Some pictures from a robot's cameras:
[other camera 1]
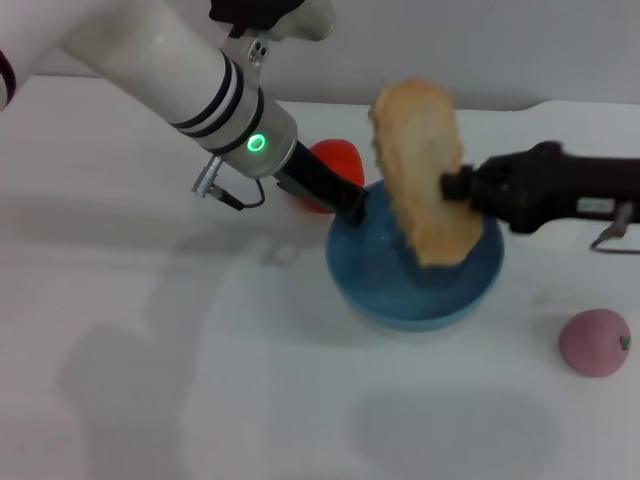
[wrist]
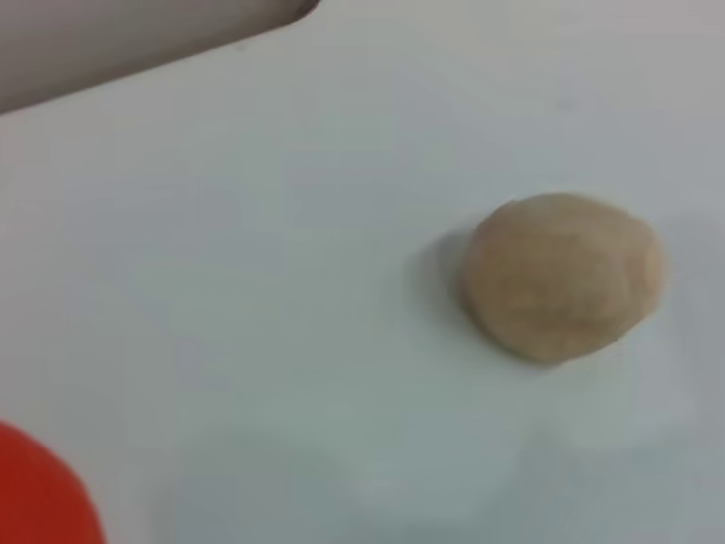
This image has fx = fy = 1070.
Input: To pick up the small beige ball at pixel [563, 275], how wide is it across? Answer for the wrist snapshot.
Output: 0.064 metres
